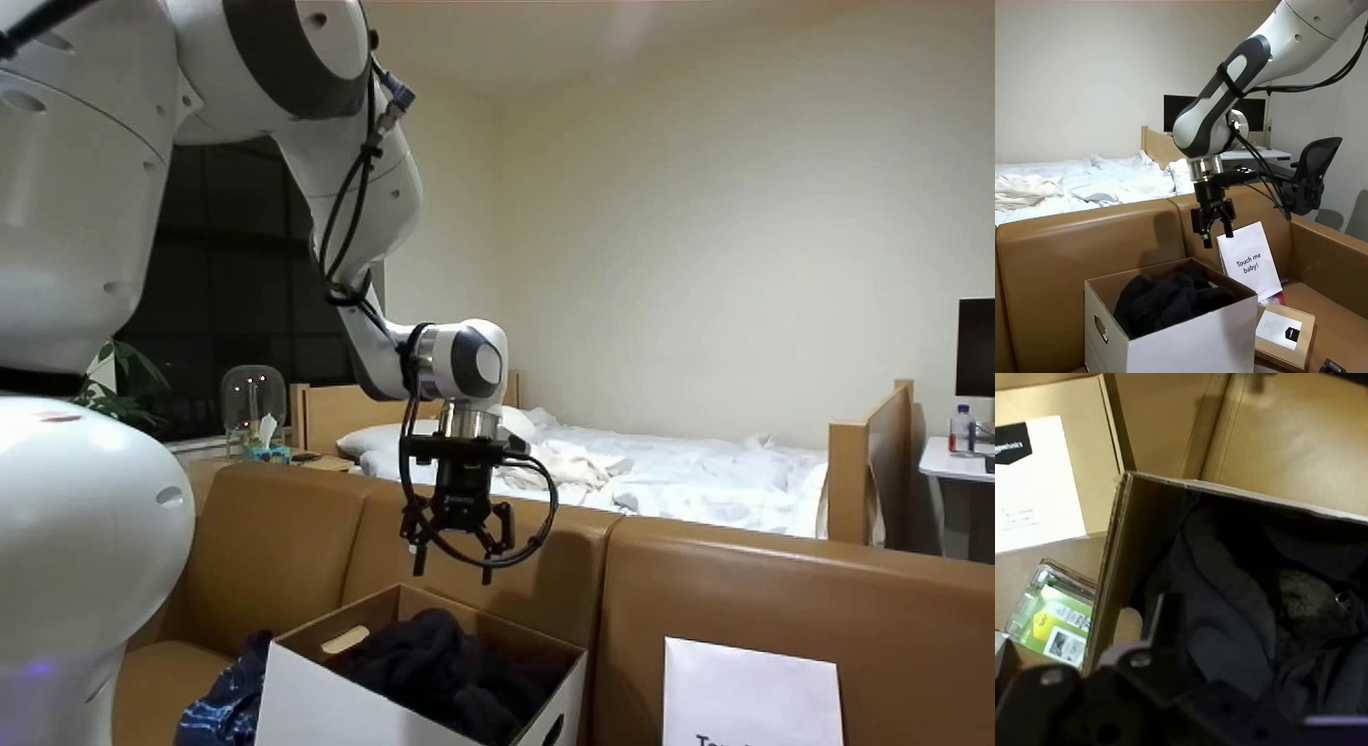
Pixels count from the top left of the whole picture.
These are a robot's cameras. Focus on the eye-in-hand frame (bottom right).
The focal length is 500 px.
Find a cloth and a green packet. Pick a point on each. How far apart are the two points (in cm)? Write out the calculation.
Cloth: at (1229, 623), depth: about 33.8 cm
Green packet: at (1058, 618), depth: about 54.6 cm
Difference across the image: about 18.8 cm
Depth difference = 54.6 - 33.8 = 20.8 cm
Distance = sqrt(difference across the image^2 + depth difference^2) = sqrt(18.8^2 + 20.8^2) = 28.0 cm
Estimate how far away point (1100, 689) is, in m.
0.11
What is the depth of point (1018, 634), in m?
0.55
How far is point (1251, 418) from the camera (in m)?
0.59
